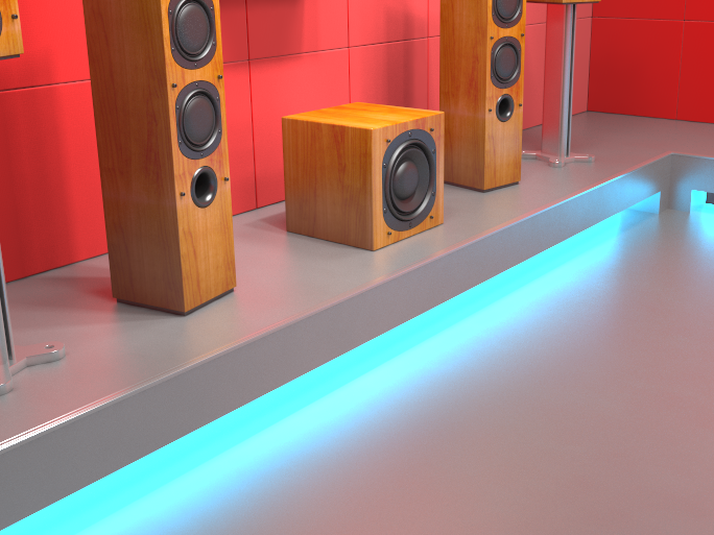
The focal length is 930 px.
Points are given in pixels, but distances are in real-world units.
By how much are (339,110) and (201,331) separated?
40.1 inches

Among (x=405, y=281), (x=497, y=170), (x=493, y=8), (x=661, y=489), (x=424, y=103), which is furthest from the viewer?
(x=424, y=103)

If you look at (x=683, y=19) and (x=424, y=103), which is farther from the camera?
(x=683, y=19)

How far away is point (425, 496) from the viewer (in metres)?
1.93

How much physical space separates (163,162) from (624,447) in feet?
4.04

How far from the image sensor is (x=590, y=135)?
4.31 metres

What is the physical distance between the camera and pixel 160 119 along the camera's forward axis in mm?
2092

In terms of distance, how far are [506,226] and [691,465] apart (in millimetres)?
1084

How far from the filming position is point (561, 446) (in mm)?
2100

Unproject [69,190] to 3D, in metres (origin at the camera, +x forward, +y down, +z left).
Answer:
(2.58, -0.21, 0.79)

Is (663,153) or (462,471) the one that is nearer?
(462,471)

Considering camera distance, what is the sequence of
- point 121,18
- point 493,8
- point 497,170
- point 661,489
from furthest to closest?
1. point 497,170
2. point 493,8
3. point 121,18
4. point 661,489

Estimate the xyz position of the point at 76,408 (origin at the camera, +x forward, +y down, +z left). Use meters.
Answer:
(1.80, 0.27, 0.53)

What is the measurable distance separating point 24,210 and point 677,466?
68.9 inches

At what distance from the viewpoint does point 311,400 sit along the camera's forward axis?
2.35m

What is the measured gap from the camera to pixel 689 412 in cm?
224

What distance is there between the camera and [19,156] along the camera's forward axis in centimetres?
244

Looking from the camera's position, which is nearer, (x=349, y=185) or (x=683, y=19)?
(x=349, y=185)

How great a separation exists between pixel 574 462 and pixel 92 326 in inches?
44.9

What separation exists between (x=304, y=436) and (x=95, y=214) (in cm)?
95

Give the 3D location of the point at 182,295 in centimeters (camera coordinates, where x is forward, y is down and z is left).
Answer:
(222, 7, 41)

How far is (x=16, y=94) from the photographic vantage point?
240 cm

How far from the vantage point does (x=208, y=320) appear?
221cm
